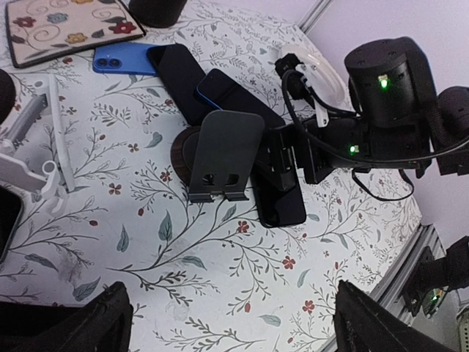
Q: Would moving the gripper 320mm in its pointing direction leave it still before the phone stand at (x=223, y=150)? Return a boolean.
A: False
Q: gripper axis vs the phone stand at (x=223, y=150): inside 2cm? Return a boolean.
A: True
